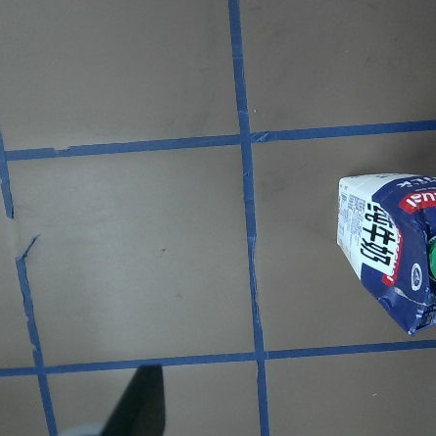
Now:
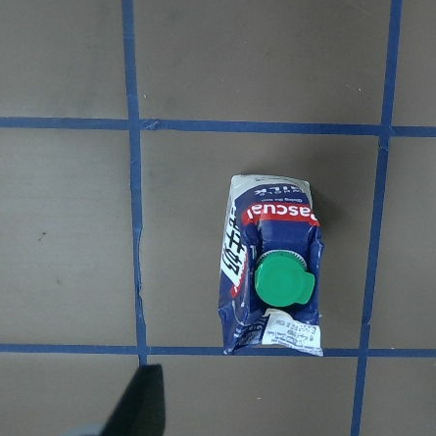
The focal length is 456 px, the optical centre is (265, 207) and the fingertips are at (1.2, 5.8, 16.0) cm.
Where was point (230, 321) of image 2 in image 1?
[400, 306]
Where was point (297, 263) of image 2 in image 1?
out of view
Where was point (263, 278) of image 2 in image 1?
out of view
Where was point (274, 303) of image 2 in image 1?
out of view
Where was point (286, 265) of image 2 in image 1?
out of view
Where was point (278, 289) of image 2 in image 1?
out of view
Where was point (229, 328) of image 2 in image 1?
[402, 312]
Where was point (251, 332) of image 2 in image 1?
[428, 313]
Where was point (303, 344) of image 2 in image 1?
out of view
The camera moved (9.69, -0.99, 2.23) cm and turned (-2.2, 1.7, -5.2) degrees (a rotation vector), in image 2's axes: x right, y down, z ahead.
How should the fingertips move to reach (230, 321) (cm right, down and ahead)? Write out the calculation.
In image 1: (400, 306)
Lens distortion: small
Corrected for the turn = (400, 306) rotated by (2.2, -1.7, 5.2) degrees = (376, 298)
Shift in x = 376 - 230 = 146 px
Pixels from centre = 376 - 265 = 111 px
Depth = (focal length * move right - pixels from centre * move ahead) / shift = (456 * 9.69 - 111 * 2.23) / 146 = (4418.64 - 247.53) / 146 = 4171.11 / 146 = 28.6 cm
Right of the camera = (x - centre x) * depth / focal length = (230 - 265) * 28.6 / 456 = -2.2 cm
Down from the camera = (y - centre y) * depth / focal length = (321 - 207) * 28.6 / 456 = 7.2 cm
Offset = (right, down, depth) - fingertips = (-2.2, 7.2, 28.6) - (1.2, 5.8, 16.0) = (-3.4, 1.4, 12.6) cm
If I closed now, would that point be between the fingertips? no
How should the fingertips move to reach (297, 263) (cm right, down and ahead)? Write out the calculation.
In image 1: out of view, so can't triangulate
Depth by eye: about 26.4 cm
Right of the camera = (x - centre x) * depth / focal length = (297 - 265) * 26.4 / 456 = 1.9 cm
Down from the camera = (y - centre y) * depth / focal length = (263 - 207) * 26.4 / 456 = 3.2 cm
Offset = (right, down, depth) - fingertips = (1.9, 3.2, 26.4) - (1.2, 5.8, 16.0) = (0.7, -2.6, 10.4) cm
If I closed now, would that point be between the fingertips? no
